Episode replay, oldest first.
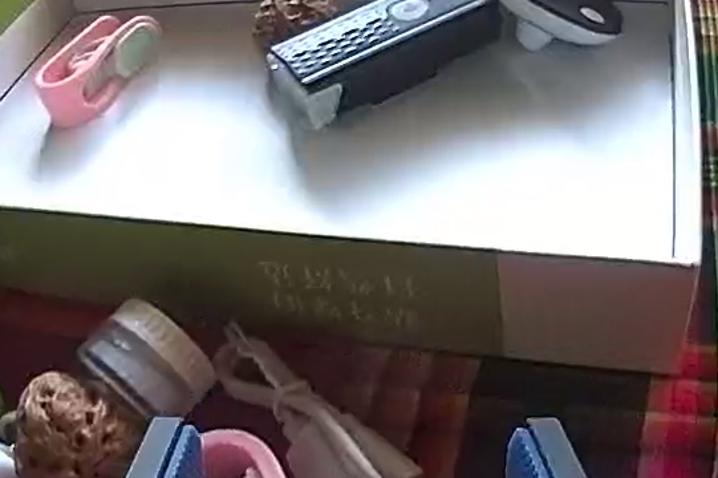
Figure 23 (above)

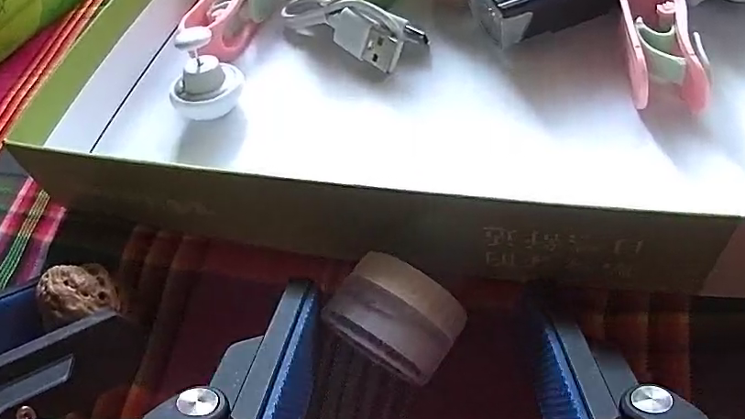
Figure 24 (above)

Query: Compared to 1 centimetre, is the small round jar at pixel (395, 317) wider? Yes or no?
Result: yes
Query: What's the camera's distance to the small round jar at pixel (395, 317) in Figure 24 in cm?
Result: roughly 10.7 centimetres
